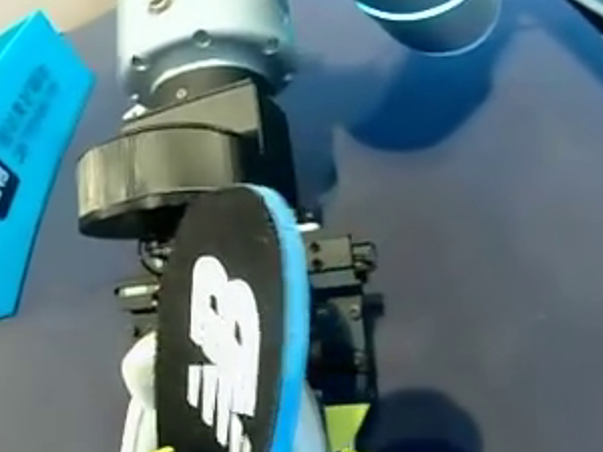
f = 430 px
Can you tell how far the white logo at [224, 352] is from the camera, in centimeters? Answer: 9.2 cm
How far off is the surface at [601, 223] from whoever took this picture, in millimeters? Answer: 244 mm
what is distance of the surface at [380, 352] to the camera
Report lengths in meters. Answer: 0.232 m
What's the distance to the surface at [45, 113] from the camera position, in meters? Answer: 0.412 m
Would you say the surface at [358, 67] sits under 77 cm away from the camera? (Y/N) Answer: Y
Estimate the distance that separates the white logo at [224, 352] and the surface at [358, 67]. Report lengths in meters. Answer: 0.358 m
